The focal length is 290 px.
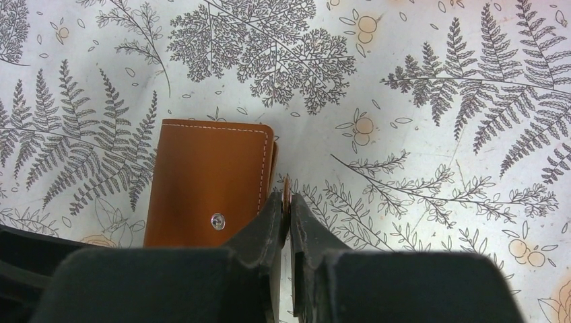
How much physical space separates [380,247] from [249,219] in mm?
76

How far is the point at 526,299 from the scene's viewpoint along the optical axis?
0.507 feet

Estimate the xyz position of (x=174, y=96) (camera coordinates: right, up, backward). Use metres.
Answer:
(-0.073, 0.044, -0.186)

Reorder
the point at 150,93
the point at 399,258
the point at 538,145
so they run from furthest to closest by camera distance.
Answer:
the point at 150,93 > the point at 538,145 > the point at 399,258

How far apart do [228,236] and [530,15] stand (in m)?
0.203

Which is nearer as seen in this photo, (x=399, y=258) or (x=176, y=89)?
(x=399, y=258)

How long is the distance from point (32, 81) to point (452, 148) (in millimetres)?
277

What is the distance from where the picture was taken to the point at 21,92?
20.1cm

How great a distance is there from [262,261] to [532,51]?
0.186 m

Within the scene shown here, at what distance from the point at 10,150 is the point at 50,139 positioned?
3.2cm

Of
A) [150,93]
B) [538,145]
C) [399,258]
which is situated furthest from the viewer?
[150,93]

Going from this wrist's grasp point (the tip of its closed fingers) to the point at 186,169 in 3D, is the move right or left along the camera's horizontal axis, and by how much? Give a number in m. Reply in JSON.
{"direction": "left", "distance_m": 0.056}

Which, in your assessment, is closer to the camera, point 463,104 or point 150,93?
point 463,104

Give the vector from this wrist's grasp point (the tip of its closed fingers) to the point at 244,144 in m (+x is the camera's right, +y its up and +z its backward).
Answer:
(-0.022, 0.029, -0.004)

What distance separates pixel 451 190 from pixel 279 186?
9.7 cm

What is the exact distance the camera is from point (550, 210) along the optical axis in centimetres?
15.4

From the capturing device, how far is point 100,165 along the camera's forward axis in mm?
191

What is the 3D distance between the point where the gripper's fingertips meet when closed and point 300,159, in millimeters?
33

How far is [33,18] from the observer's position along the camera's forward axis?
0.662 ft

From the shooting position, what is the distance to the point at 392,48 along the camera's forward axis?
0.168 m

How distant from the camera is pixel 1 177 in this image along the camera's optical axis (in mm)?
201

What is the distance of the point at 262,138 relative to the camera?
0.151 metres

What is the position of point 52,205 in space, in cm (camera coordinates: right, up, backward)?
(-16.0, -2.8, -19.5)

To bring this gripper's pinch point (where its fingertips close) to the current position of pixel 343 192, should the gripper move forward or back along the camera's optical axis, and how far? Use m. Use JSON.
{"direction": "forward", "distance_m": 0.020}

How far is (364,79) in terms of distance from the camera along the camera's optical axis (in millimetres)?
170

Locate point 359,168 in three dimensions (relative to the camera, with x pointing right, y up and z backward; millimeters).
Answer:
(41, -2, -169)
